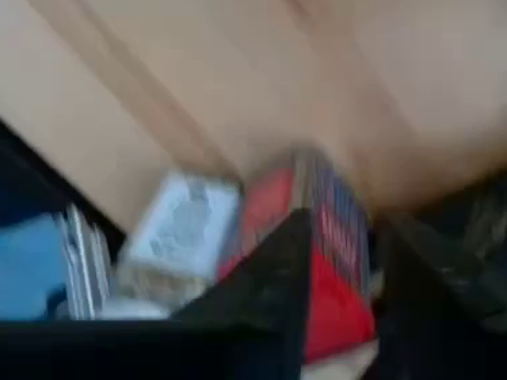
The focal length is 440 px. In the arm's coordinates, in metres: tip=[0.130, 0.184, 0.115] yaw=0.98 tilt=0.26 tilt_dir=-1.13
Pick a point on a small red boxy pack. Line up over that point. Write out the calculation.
Small red boxy pack: at (301, 183)
Spot straight below the gripper: (367, 50)
Gap right in the picture ≈ -0.025 m
Gap up in the picture ≈ -0.056 m
Picture right, in the arm's axes = (cos(yaw), sin(yaw)) = (cos(0.98), sin(0.98)) = (0.557, 0.830)
Picture up, in the arm's axes = (-sin(yaw), cos(yaw)) = (-0.830, 0.557)
Move = gap right · picture right + gap up · picture up = -0.025 · (0.557, 0.830) + (-0.056) · (-0.830, 0.557) = (0.033, -0.052) m
New position = tip + move = (0.130, 0.184) + (0.033, -0.052) = (0.163, 0.132) m
Length of the move = √(0.033² + (-0.052)²) = 0.062 m
Lined up to begin with (within 0.02 m)? 0.062 ≥ 0.02, so no
